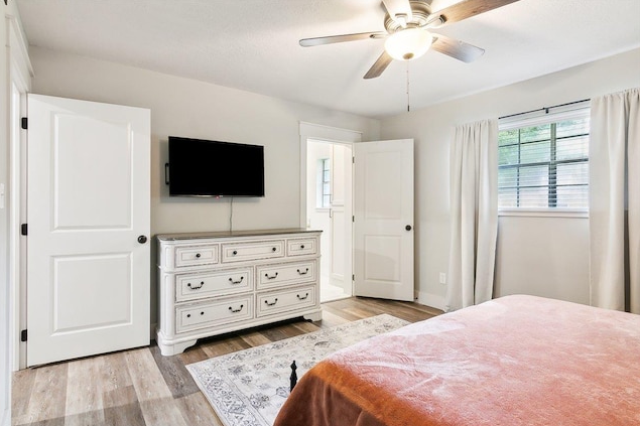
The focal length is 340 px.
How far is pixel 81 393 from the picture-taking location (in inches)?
84.3

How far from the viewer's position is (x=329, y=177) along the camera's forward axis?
5508 millimetres

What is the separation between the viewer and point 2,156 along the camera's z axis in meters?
1.59

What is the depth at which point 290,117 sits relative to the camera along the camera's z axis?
13.0 ft

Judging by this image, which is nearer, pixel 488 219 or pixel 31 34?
pixel 31 34

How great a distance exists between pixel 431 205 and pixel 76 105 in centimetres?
371

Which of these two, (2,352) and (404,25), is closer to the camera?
(2,352)

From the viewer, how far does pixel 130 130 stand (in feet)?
9.17

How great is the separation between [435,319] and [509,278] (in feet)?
7.24

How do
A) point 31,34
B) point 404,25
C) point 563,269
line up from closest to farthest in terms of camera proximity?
point 404,25 < point 31,34 < point 563,269

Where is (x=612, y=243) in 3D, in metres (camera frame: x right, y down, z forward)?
(2.30, 0.24, 2.65)

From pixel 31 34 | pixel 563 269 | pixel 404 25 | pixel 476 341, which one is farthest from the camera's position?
pixel 563 269

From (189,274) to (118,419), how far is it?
1133mm

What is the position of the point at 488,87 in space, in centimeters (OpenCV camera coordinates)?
(176, -132, 352)

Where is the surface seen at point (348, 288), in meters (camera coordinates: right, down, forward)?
(0.39, 1.05, 4.65)

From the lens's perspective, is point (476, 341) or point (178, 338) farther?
point (178, 338)

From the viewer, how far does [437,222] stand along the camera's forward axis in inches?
162

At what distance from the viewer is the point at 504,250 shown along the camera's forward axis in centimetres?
347

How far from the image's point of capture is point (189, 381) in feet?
7.56

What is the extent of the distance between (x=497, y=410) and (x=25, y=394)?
8.88 feet

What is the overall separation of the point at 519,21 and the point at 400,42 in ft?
3.37

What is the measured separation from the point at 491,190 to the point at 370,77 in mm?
1866

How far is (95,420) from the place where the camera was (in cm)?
188
